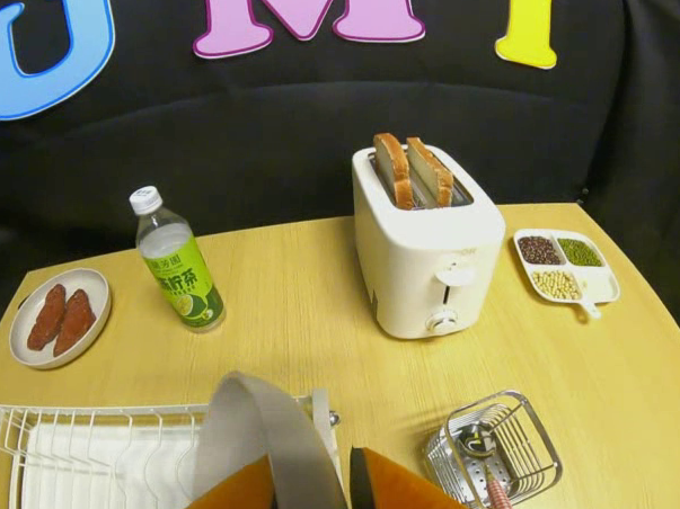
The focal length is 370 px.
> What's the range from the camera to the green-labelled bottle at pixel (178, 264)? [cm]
33.0cm
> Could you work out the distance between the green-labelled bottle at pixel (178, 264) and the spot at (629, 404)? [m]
0.527m
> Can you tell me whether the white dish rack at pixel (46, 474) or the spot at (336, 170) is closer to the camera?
The white dish rack at pixel (46, 474)
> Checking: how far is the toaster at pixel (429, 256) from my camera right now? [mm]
308mm
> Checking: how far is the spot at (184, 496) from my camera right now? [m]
0.242m
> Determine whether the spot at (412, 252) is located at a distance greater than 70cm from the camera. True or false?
False
